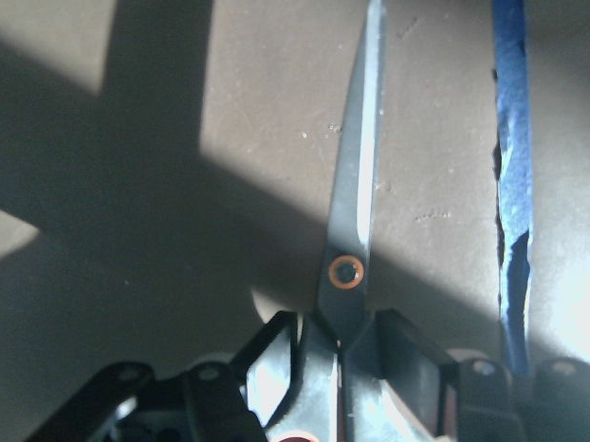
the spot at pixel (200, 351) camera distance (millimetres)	158
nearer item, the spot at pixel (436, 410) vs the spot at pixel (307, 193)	spot at pixel (436, 410)
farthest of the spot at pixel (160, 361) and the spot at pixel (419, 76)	spot at pixel (160, 361)
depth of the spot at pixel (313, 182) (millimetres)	145
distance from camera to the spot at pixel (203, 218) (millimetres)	148
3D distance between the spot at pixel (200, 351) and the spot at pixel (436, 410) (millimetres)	85
